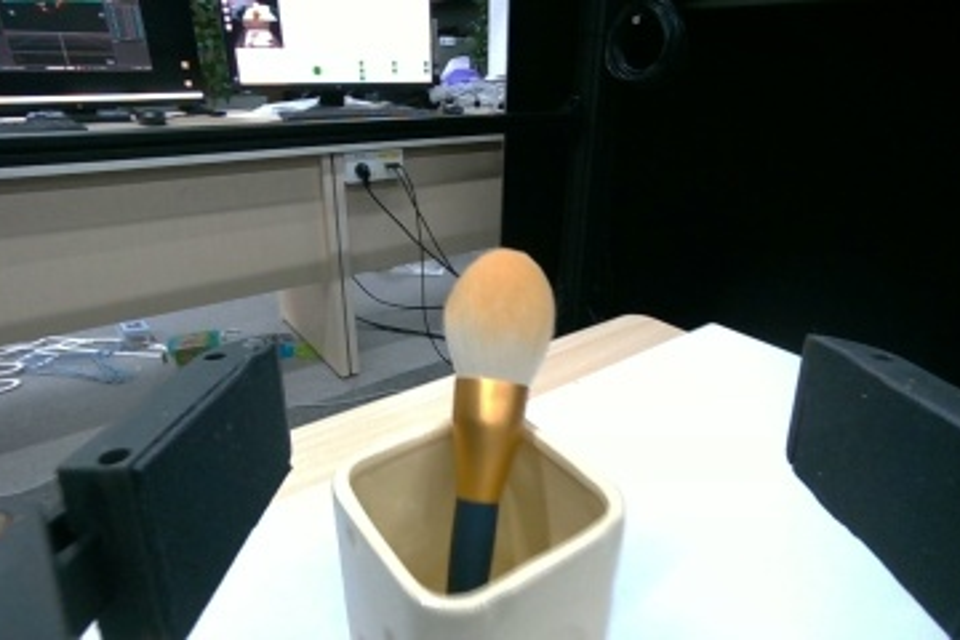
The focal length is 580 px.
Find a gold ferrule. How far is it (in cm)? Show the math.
Pixel: (492, 398)
Endpoints: (490, 380), (490, 502)
Apparent size = 502 - 380 = 122 px
Real size: about 4.6 cm
Distance from the camera = focal length * real size / apparent size = 580 * 4.6 / 122 = 21.9 cm
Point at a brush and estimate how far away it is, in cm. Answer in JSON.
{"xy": [500, 316], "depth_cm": 22.2}
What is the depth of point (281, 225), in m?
1.535
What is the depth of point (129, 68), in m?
1.528
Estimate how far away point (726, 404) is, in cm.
45.5
